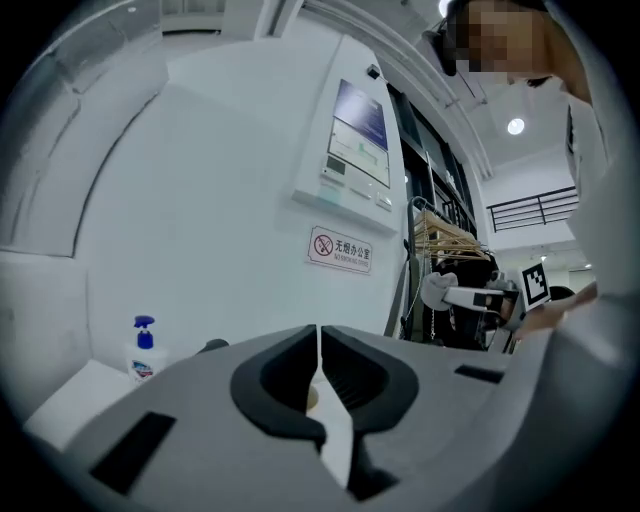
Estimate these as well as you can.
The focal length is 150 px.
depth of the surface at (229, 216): 13.6 inches
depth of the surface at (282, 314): 14.8 inches
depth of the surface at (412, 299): 19.4 inches
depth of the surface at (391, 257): 22.9 inches
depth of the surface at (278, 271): 15.3 inches
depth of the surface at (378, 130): 24.0 inches
